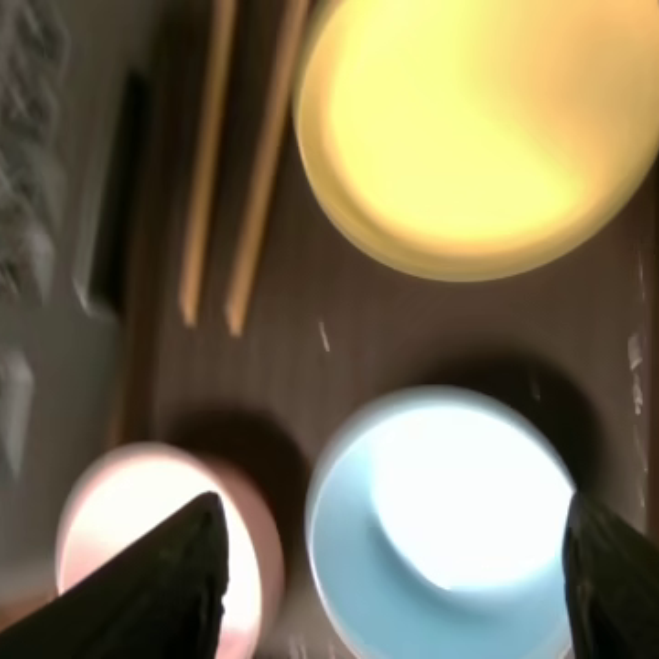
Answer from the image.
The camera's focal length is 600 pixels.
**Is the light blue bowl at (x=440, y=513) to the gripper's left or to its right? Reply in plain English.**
To reach the light blue bowl at (x=440, y=513), the hand has to go right.

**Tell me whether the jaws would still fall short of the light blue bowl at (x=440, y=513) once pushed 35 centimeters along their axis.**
Nope

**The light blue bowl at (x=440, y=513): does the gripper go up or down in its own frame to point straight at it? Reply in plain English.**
To aim directly at the light blue bowl at (x=440, y=513), the end effector must shift, in its own frame, down.

